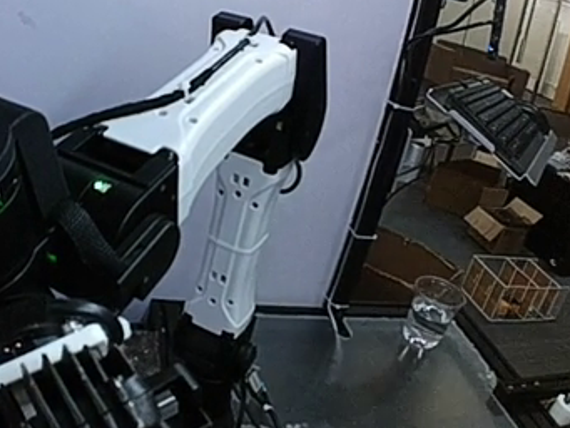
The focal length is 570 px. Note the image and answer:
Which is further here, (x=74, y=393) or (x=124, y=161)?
(x=124, y=161)

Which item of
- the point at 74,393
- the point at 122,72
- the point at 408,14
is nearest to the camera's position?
the point at 74,393

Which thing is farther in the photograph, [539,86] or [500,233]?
[539,86]

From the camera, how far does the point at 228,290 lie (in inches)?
21.80

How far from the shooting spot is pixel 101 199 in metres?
0.27

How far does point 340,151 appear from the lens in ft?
2.68

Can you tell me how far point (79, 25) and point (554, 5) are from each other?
4.16 meters

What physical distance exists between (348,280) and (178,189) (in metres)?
0.64

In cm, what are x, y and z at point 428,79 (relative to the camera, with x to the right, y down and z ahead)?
(20.5, -18.2, 77.5)

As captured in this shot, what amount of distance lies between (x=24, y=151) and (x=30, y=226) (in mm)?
29

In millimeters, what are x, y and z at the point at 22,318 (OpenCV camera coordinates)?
(-64, 27, 131)

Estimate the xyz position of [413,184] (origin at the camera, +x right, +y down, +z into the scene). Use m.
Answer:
(0.863, -0.184, 3.792)

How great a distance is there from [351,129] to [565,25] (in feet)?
12.97

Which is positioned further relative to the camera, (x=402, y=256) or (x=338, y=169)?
(x=402, y=256)

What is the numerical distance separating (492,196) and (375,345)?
9.840 feet

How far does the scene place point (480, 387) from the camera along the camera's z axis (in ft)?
2.79

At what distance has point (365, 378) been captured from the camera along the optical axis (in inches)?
31.94

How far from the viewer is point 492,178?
362.9 cm

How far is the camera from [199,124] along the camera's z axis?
331 mm

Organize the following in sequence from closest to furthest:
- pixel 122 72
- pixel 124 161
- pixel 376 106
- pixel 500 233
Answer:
1. pixel 124 161
2. pixel 122 72
3. pixel 376 106
4. pixel 500 233

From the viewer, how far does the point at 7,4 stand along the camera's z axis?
60.2 cm

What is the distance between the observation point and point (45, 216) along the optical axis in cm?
22.0

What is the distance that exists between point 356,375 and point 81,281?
636mm
